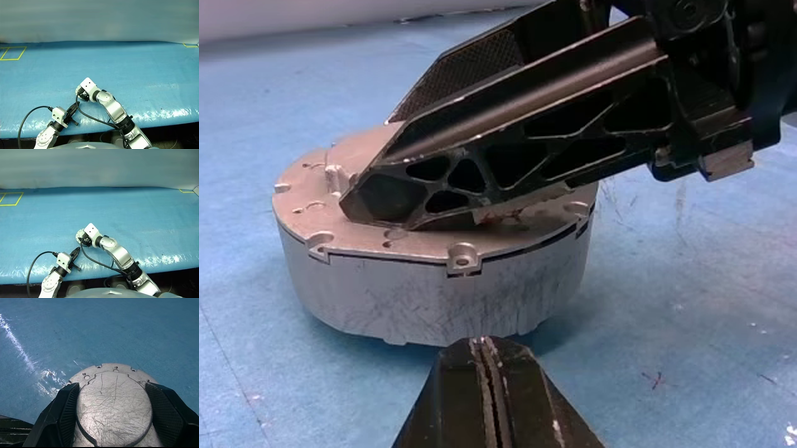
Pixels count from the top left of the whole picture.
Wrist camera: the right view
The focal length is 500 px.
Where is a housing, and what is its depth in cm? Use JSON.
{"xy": [435, 277], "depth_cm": 12.5}
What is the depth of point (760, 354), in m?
0.146
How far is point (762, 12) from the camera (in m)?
0.097
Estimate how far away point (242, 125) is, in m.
0.324
